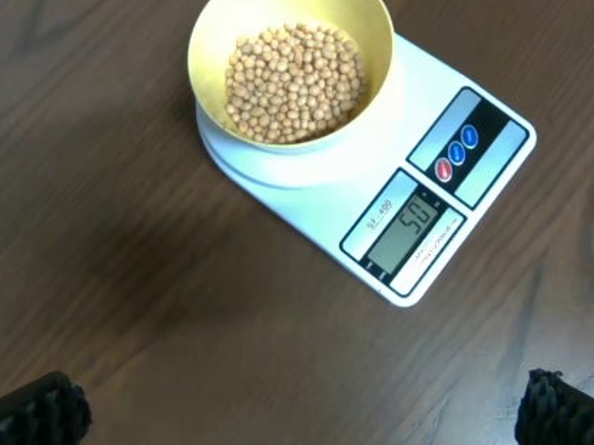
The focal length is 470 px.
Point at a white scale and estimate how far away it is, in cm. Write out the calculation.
Pixel: (390, 195)
Edge pixels: (292, 224), (423, 52)
Span in the image = √((423 − 292)² + (224 − 52)²) = 216 px
Real span ≈ 15.0 cm
Depth = focal length × real span ÷ span in the image = 470 × 15.0 ÷ 216 = 32.6 cm
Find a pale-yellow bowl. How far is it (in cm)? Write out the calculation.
Pixel: (249, 6)
Edge pixels: (189, 67), (390, 67)
Span in the image = 390 − 189 = 201 px
Real span ≈ 11.7 cm
Depth = focal length × real span ÷ span in the image = 470 × 11.7 ÷ 201 = 27.4 cm
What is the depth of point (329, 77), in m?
0.296
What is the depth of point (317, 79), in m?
0.295
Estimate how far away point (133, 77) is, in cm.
36.8
